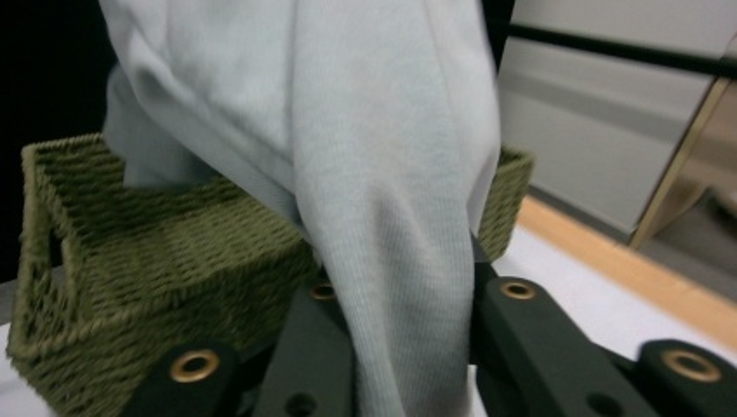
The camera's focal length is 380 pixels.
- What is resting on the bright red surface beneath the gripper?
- The surface is white, not red.
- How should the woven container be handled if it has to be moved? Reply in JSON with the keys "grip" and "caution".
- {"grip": "hold it by the rim or the handle opening", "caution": "avoid squeezing hard enough to bend the weave"}
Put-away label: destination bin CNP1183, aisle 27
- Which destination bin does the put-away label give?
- CNP1183
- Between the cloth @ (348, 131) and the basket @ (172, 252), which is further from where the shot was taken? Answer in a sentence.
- Of the pair the basket @ (172, 252) and the cloth @ (348, 131), the one farther out is the basket.
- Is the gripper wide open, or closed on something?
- Closed on something
